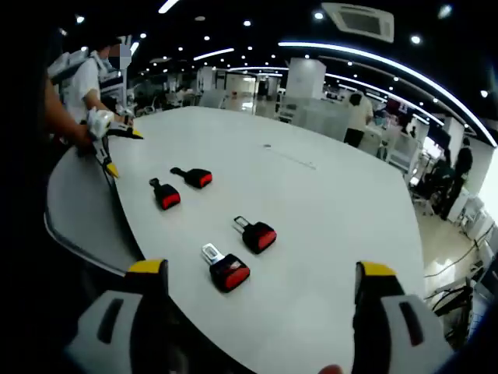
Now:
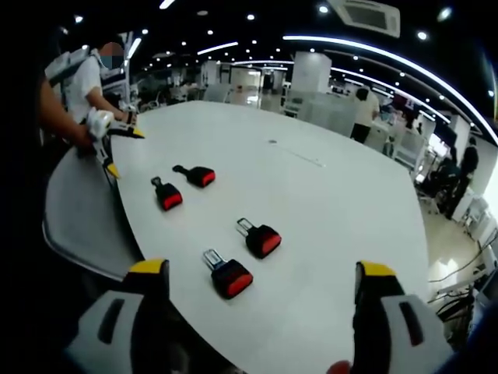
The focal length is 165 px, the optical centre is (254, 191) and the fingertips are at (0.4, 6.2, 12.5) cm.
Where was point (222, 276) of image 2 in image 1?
[220, 270]
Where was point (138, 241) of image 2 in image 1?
[137, 240]
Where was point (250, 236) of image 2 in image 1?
[247, 233]
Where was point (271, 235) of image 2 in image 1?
[266, 231]
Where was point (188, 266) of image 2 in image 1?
[187, 262]
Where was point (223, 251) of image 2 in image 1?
[221, 246]
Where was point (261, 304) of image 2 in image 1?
[258, 300]
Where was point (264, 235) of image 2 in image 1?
[260, 232]
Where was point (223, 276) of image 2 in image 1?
[221, 270]
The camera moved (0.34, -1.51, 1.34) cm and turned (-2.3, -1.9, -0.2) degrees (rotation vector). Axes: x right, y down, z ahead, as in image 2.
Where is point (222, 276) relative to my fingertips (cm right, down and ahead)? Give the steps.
In image 1: (220, 270)
Lens distortion: too large to triangulate
Estimated depth ≈ 20.7 cm
Right of the camera ≈ -4.4 cm
Down from the camera ≈ 12.1 cm
Offset = (right, down, depth) - fingertips = (-4.4, 12.1, 20.7) - (0.4, 6.2, 12.5) = (-4.8, 5.9, 8.2) cm
Between the fingers? no
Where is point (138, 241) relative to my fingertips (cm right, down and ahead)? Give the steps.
In image 1: (137, 240)
Lens distortion: too large to triangulate
Estimated depth ≈ 25.5 cm
Right of the camera ≈ -23.0 cm
Down from the camera ≈ 10.1 cm
Offset = (right, down, depth) - fingertips = (-23.0, 10.1, 25.5) - (0.4, 6.2, 12.5) = (-23.4, 3.9, 13.0) cm
Between the fingers? no
